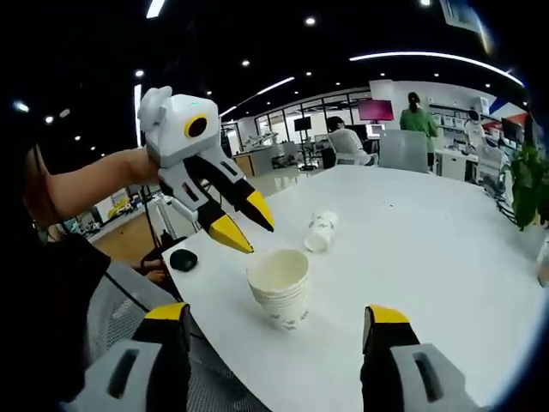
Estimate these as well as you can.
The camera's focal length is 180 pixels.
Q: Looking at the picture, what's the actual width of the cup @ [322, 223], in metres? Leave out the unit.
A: 0.055
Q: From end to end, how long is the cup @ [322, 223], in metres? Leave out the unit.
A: 0.095
